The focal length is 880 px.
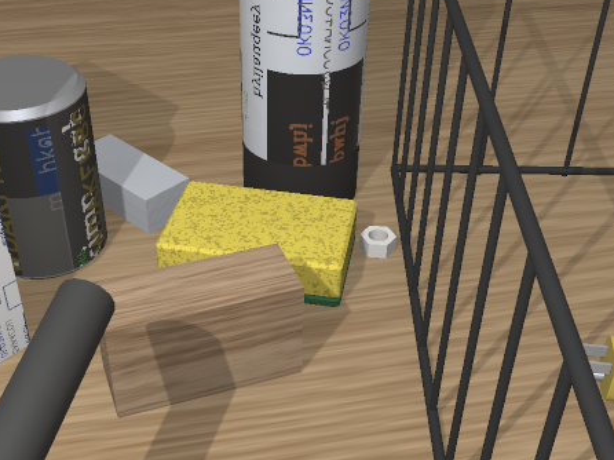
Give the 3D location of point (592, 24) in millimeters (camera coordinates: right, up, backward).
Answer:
(263, 189, -835)

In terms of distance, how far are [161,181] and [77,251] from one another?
76 millimetres

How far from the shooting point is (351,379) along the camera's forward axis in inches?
17.84

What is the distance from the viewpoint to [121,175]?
0.56 metres

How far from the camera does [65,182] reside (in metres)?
0.48

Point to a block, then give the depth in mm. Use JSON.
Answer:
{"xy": [201, 328], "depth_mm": 414}

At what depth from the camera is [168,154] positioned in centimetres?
62.9

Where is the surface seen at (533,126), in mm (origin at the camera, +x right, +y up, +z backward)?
(170, 78, -676)

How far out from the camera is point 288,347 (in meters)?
0.44

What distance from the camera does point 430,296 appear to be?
445 mm

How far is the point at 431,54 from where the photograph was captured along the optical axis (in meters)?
0.47

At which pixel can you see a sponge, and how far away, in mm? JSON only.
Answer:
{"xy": [262, 222], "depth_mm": 514}

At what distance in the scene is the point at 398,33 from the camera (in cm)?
80.8

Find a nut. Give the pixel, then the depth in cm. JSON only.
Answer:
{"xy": [377, 241], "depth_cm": 53.4}
